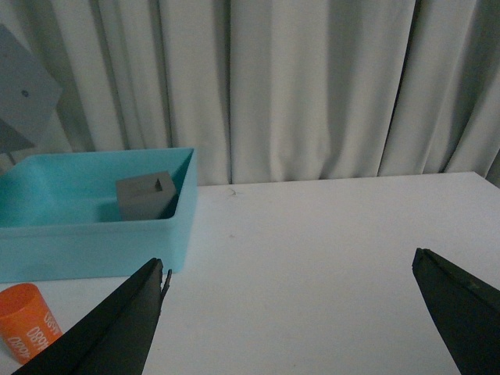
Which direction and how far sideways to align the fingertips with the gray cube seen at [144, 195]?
left by 0.171 m
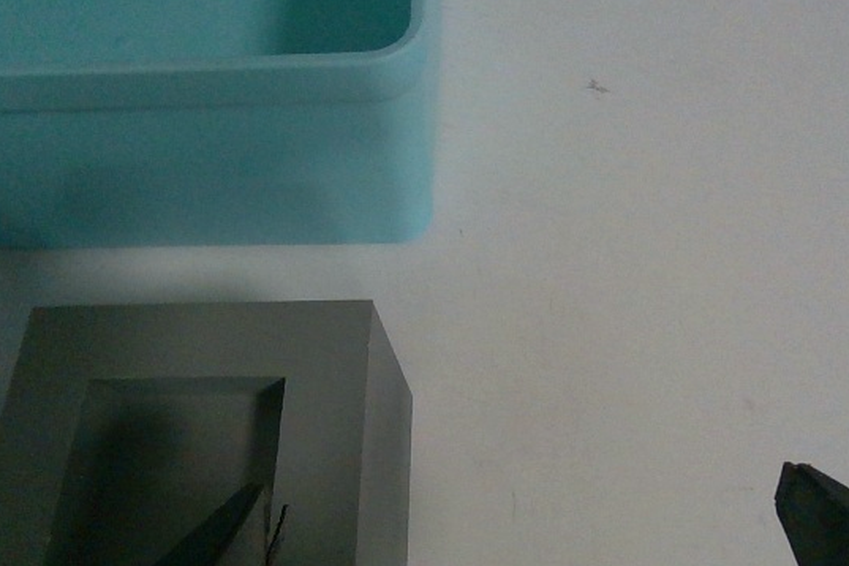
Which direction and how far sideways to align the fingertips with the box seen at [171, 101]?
left by 0.082 m
